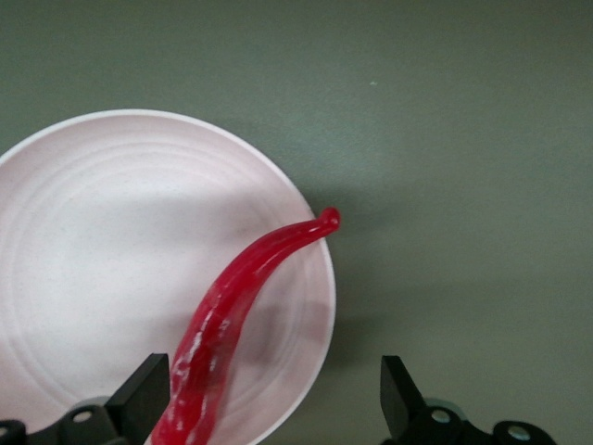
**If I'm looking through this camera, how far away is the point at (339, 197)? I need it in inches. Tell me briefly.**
I'd estimate 8.5 in.

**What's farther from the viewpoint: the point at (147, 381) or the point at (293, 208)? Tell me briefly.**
The point at (293, 208) is the more distant one.

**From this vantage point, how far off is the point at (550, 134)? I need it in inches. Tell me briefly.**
The camera is 8.7 in from the point at (550, 134).

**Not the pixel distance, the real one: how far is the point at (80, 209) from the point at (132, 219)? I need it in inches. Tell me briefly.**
Roughly 1.1 in in a straight line.

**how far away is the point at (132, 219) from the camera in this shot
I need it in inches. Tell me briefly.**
It's about 7.9 in away.

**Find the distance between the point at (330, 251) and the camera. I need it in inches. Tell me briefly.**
It's roughly 8.6 in from the lens.

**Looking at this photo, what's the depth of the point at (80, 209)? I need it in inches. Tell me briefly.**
That's 7.8 in.

